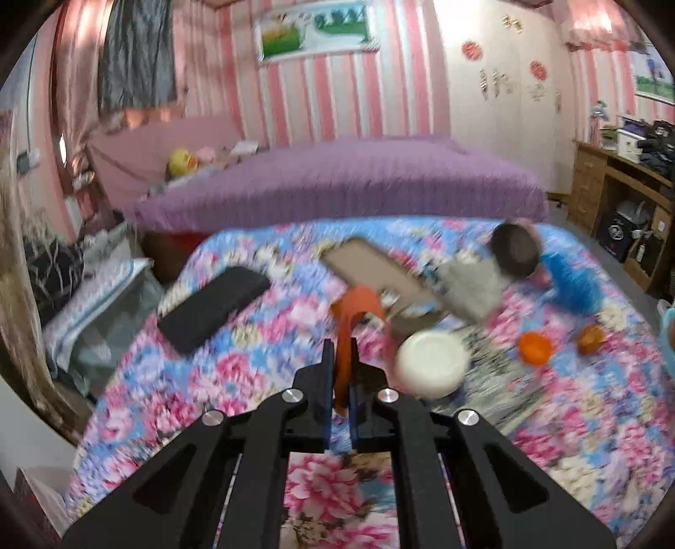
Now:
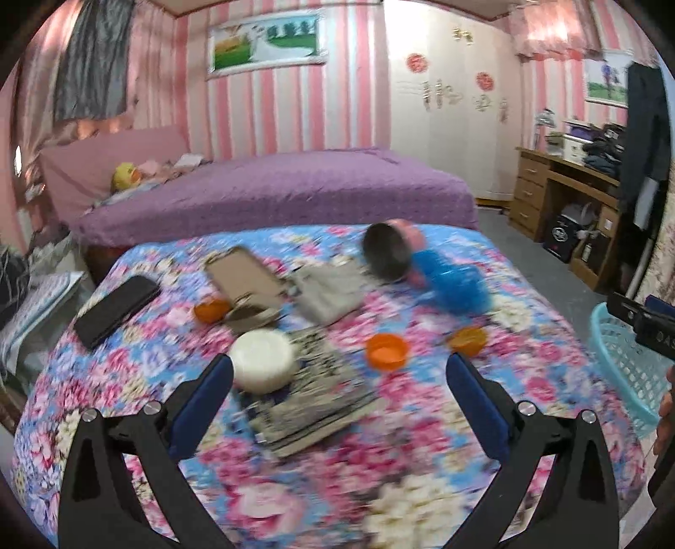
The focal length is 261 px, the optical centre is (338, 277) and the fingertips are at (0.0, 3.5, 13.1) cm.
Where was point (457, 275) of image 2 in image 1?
[582, 277]
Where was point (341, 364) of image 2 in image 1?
[508, 362]
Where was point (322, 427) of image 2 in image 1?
[508, 423]
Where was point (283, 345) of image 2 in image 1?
[455, 346]
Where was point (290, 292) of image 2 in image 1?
[434, 290]
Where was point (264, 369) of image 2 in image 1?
[444, 372]
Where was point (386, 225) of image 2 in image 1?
[518, 222]
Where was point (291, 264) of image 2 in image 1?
[419, 258]
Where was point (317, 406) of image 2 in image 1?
[500, 404]
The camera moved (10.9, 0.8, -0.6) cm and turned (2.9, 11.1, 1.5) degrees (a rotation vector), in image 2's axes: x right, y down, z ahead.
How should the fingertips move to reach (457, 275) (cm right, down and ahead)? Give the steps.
Match in image 1: (582, 277)
Lens distortion: too large to triangulate
Depth by eye: about 24.9 cm
Right of the camera: about 12.3 cm
Down from the camera: about -0.2 cm
From the fingertips = (right, down, depth) - fingertips = (12.3, -0.2, 24.9) - (0.0, 3.5, 13.1) = (12.3, -3.7, 11.8) cm
Is that point where the fingertips would close? no
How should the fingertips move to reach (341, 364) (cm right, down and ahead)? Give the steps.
Match in image 1: (508, 362)
Lens distortion: too large to triangulate
Depth by eye: about 21.0 cm
Right of the camera: about 0.3 cm
Down from the camera: about 7.3 cm
From the fingertips = (right, down, depth) - fingertips = (0.3, 7.3, 21.0) - (0.0, 3.5, 13.1) = (0.3, 3.8, 7.9) cm
Is that point where the fingertips would close? no
